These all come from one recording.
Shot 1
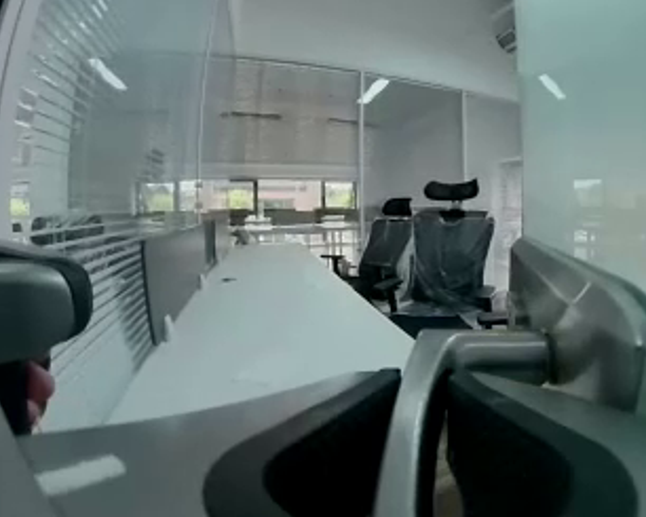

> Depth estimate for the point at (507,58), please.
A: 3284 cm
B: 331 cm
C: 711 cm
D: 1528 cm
B
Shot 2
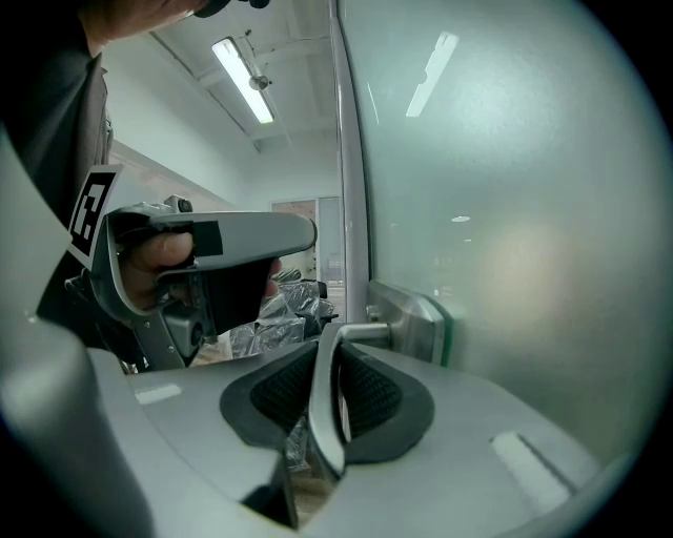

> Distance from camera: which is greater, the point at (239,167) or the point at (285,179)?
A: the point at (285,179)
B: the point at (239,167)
A
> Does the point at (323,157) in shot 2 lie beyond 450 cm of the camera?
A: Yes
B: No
B
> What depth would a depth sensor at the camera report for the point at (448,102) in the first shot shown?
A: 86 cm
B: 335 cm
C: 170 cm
B
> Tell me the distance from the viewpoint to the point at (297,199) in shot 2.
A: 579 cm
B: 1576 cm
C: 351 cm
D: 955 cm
C
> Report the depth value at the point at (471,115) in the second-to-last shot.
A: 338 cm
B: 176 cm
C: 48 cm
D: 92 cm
A
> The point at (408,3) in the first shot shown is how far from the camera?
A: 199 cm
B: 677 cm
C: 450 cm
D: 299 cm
D
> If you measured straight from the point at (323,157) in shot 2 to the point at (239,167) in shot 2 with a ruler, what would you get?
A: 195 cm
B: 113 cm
A
